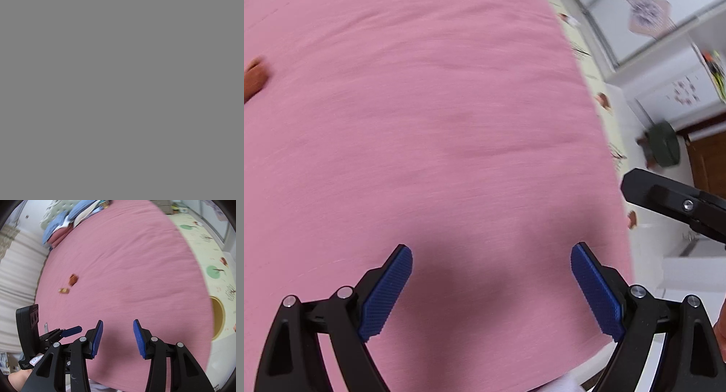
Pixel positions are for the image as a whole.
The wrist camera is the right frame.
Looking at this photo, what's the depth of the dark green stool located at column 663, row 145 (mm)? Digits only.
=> 1059
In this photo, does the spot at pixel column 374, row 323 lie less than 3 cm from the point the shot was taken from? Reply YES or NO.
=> NO
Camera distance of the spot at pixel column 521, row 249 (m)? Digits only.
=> 0.283
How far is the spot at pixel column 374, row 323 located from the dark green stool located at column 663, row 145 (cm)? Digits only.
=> 158.1
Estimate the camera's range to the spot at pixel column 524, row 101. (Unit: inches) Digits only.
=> 12.6
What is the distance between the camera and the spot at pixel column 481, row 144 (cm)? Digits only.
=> 28.4
